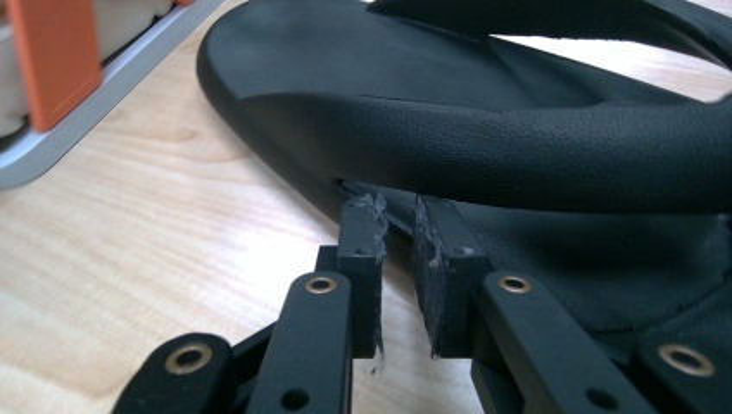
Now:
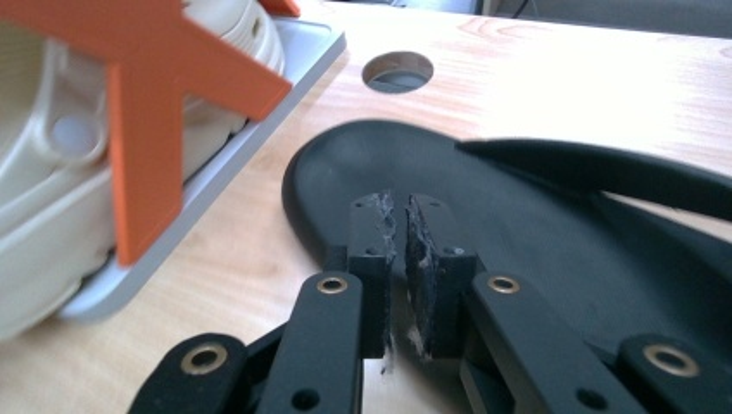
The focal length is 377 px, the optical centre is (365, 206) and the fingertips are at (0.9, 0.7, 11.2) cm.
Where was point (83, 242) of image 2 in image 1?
out of view
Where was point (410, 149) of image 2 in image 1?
[324, 14]
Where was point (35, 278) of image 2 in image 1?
out of view
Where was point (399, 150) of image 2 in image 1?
[315, 17]
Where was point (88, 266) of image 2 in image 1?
[2, 128]
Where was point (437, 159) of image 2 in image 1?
[349, 21]
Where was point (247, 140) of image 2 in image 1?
[173, 23]
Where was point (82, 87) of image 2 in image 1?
out of view
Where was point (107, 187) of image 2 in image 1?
[10, 44]
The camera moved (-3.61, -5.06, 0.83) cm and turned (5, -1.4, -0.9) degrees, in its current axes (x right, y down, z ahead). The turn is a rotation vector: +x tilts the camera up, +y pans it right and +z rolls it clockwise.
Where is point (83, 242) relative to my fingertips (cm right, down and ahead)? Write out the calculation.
Same point in image 1: out of view, so can't triangulate
Estimated depth ~ 16.3 cm
Right of the camera = (x - centre x) * depth / focal length = (83 - 365) * 16.3 / 377 = -12.2 cm
Down from the camera = (y - centre y) * depth / focal length = (242 - 206) * 16.3 / 377 = 1.6 cm
From the fingertips = (right, down, depth) - fingertips = (-12.2, 1.6, 16.3) - (0.9, 0.7, 11.2) = (-13.1, 0.9, 5.1) cm
Between the fingers? no
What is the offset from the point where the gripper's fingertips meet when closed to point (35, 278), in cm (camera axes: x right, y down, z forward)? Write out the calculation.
Same point in image 1: out of view, so can't triangulate
Estimated depth ~ 15.1 cm
Right of the camera ~ -13.4 cm
Down from the camera ~ 2.9 cm
From the fingertips = (right, down, depth) - fingertips = (-13.4, 2.9, 15.1) - (0.9, 0.7, 11.2) = (-14.3, 2.2, 3.9) cm
Between the fingers? no
